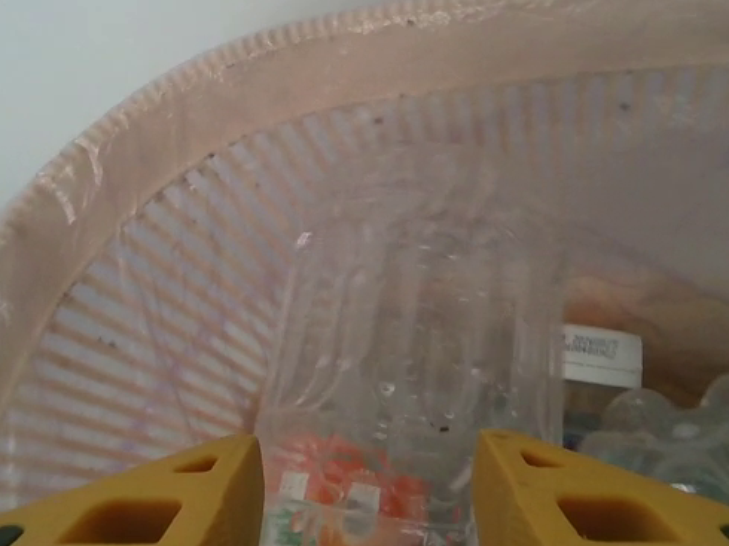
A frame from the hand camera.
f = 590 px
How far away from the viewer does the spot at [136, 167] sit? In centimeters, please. 12.3 cm.
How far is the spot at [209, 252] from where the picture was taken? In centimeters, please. 14.6 cm.
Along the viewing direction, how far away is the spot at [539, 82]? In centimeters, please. 11.6 cm.
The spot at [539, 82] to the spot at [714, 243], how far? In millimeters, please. 67 mm.
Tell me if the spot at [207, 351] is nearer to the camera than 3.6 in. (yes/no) No.
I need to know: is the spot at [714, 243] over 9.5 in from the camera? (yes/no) No.
